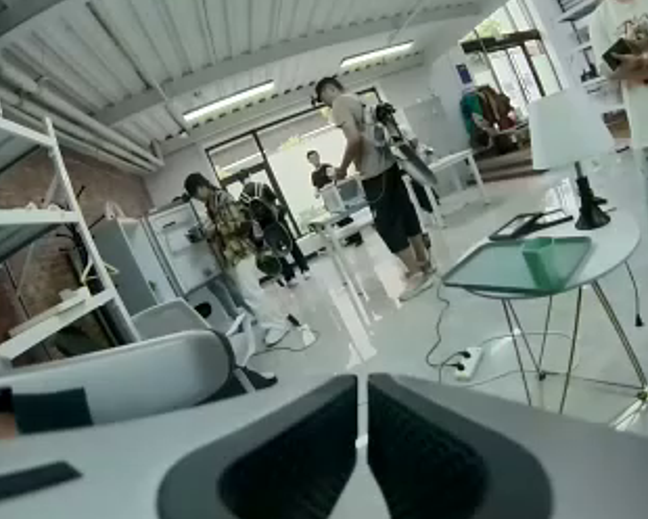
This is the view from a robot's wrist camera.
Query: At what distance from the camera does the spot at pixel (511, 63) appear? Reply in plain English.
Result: Close to 3.74 metres.
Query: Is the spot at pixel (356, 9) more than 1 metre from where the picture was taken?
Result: Yes
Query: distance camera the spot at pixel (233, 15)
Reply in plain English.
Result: Roughly 2.37 metres from the viewpoint.
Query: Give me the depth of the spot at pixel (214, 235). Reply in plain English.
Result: That's 2.77 metres.
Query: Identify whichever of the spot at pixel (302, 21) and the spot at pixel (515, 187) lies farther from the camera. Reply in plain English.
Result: It's the spot at pixel (515, 187).
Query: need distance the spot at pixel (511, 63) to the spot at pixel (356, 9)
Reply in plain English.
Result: It comes to 2.61 metres.
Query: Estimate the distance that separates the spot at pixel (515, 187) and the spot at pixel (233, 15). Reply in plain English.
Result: 3.76 metres or so.
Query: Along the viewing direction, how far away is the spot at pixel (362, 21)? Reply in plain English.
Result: The camera is 3.31 metres from the spot at pixel (362, 21).
